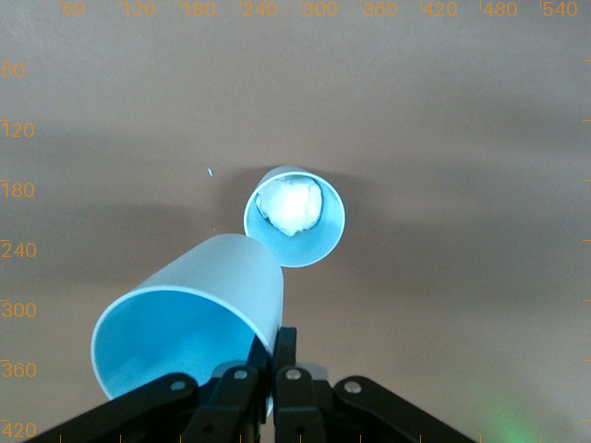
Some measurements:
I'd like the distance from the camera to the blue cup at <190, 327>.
Roughly 7.9 in.
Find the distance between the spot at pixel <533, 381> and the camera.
Roughly 18.3 in.
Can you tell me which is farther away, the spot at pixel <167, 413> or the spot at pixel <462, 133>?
The spot at pixel <462, 133>.
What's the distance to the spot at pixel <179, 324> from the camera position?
Roughly 7.7 in.
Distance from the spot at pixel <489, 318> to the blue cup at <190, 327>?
Roughly 14.5 in.
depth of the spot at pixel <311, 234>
Roughly 12.2 in.
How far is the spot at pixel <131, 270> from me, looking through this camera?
Roughly 14.1 in.
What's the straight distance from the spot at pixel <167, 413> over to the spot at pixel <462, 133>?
Roughly 13.4 in.
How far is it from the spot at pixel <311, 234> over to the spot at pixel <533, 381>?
Roughly 15.2 in.
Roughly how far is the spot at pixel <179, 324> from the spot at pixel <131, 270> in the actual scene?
Roughly 7.6 in.
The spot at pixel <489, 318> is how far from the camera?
Roughly 16.6 in.
